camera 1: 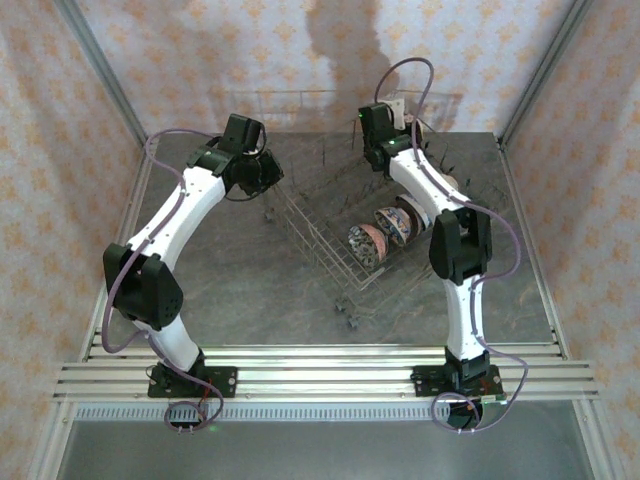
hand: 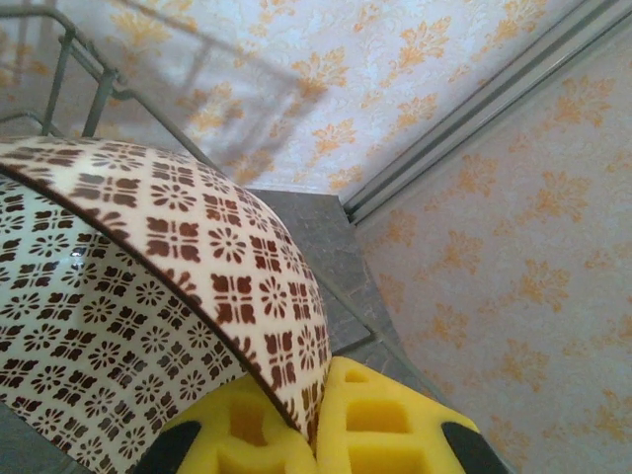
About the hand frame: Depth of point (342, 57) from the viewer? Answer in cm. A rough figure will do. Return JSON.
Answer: {"answer_cm": 32}
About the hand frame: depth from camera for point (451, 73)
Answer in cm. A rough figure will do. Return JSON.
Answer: {"answer_cm": 39}
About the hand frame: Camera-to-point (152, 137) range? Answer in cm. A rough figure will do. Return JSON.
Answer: {"answer_cm": 32}
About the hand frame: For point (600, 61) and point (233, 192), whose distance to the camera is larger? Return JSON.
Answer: {"answer": "point (600, 61)"}
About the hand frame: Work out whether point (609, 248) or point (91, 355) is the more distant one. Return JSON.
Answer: {"answer": "point (609, 248)"}
